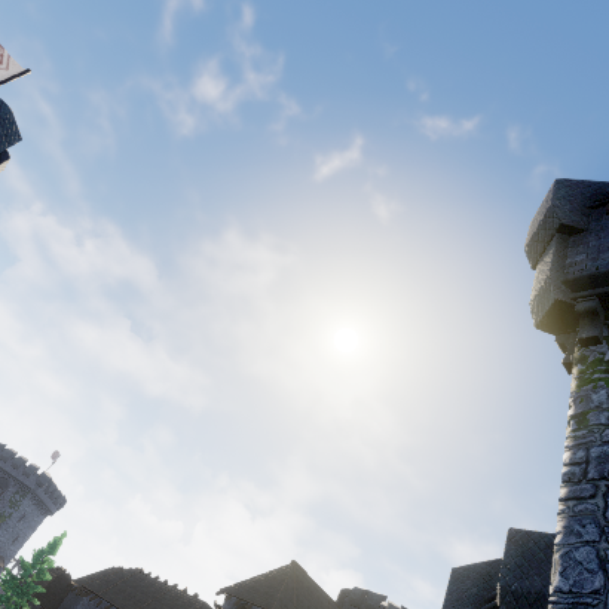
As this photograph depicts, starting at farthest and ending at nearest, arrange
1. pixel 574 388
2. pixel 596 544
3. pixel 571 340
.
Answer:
pixel 571 340, pixel 574 388, pixel 596 544

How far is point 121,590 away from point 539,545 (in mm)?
39808

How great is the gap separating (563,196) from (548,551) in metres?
7.26

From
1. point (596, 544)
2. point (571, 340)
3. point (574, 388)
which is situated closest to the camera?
point (596, 544)

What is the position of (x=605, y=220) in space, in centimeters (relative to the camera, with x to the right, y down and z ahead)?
(593, -173, 1027)

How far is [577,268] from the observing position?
965cm

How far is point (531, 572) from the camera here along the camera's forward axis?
9.76 metres

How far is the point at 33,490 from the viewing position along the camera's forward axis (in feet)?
231

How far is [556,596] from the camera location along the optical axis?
6.26 meters

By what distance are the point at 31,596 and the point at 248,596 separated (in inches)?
862

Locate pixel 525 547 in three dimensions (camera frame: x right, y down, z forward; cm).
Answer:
(425, 477, 1018)

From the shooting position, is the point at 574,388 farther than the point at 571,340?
No

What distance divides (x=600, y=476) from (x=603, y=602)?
1620 mm

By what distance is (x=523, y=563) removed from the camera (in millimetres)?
9957

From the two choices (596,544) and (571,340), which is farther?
(571,340)

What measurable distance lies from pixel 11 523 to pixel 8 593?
33350 mm

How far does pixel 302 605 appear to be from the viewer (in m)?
44.2

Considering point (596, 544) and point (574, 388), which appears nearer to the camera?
point (596, 544)

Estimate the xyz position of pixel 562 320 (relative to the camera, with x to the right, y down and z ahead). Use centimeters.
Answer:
(470, 25, 950)

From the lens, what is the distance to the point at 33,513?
73016 millimetres

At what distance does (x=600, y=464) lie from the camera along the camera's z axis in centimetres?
706

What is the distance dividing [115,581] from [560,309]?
44.8m

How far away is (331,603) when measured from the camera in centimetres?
4902
